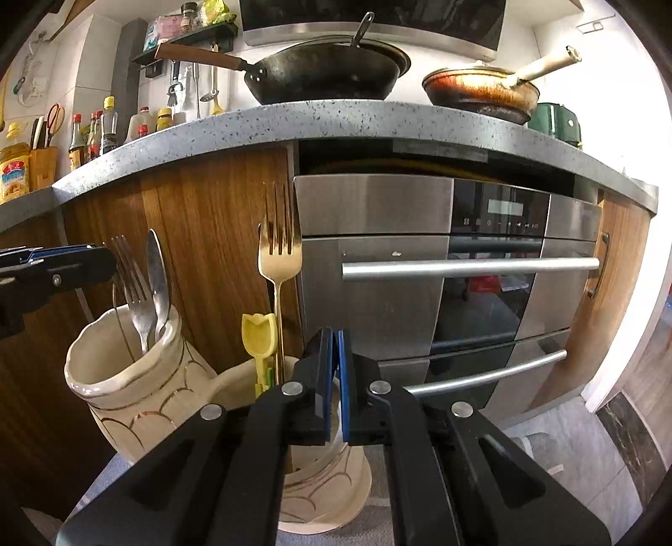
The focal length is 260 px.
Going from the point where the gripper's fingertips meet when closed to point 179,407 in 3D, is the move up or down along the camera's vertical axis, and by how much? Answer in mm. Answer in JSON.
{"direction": "down", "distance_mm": 29}

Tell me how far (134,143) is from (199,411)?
0.341 metres

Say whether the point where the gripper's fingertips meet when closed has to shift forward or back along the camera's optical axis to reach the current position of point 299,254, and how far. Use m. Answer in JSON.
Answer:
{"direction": "forward", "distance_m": 0.029}

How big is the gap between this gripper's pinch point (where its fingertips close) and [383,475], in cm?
14.3

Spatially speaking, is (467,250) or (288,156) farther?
(467,250)

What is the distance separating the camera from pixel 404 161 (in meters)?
0.354

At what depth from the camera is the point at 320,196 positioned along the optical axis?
29.8 centimetres

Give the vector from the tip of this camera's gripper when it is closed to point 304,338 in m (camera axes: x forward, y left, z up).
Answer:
(0.254, 0.044, -0.060)

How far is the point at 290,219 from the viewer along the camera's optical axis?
0.161 m

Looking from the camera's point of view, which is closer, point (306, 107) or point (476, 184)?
point (306, 107)

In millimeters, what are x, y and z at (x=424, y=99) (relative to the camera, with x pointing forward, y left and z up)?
(706, -318, 613)

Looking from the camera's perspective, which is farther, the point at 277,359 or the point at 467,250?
the point at 467,250

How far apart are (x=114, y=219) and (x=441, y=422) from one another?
1.507ft

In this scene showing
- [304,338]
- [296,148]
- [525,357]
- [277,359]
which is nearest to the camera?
[277,359]

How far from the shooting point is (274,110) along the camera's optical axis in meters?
0.228

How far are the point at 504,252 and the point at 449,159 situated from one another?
0.180m

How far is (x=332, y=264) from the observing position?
1.101ft

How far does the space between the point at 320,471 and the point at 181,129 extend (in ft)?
1.103

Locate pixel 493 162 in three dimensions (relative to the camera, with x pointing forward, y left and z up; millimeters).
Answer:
(373, -294, 207)

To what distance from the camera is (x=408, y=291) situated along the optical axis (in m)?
0.354

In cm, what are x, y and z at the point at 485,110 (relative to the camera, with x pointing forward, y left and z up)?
(42.2, -34.6, 37.4)

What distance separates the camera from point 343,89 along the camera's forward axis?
1.346 feet

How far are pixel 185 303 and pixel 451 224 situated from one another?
40.6 cm

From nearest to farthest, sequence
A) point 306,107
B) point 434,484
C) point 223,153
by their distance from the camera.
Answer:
point 434,484 → point 306,107 → point 223,153

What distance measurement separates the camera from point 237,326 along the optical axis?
1.224 feet

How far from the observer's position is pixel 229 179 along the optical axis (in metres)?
0.284

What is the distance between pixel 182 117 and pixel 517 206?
1016mm
